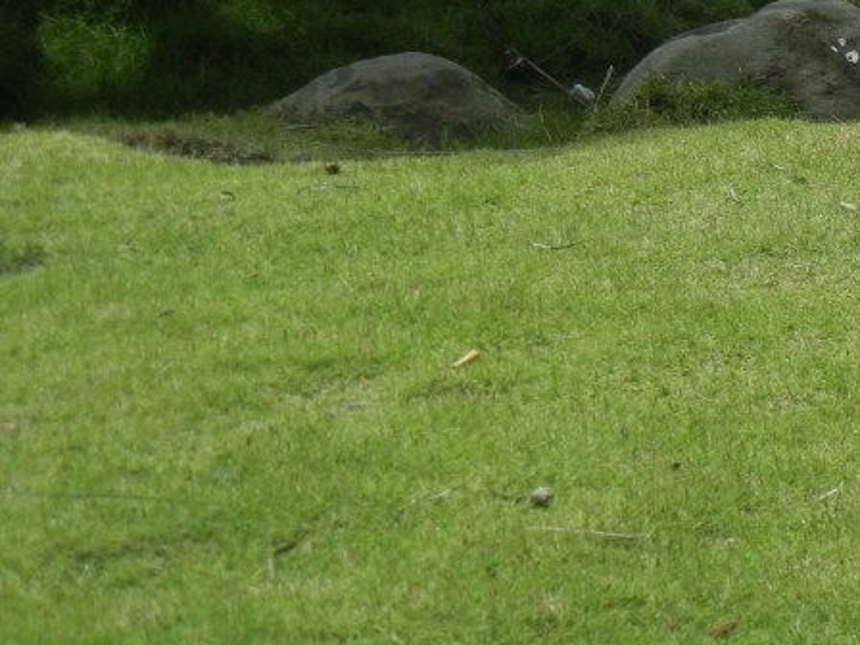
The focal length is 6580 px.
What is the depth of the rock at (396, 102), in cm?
930.0
